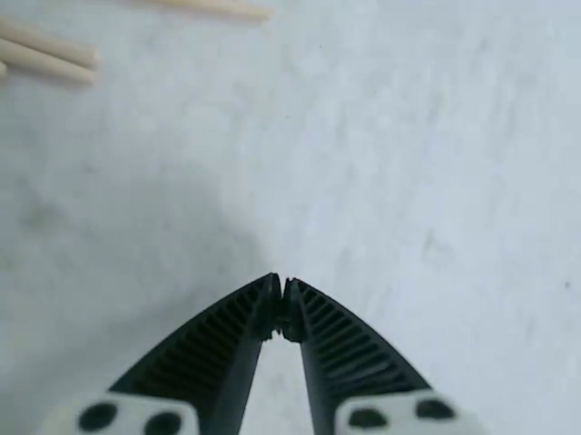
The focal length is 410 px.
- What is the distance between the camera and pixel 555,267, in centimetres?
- Maybe 18.3 cm.
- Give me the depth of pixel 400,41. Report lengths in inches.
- Pixel 400,41 sits about 6.1 in away.
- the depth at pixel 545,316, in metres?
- Its depth is about 0.181 m.
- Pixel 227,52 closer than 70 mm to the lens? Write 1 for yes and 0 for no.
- 0
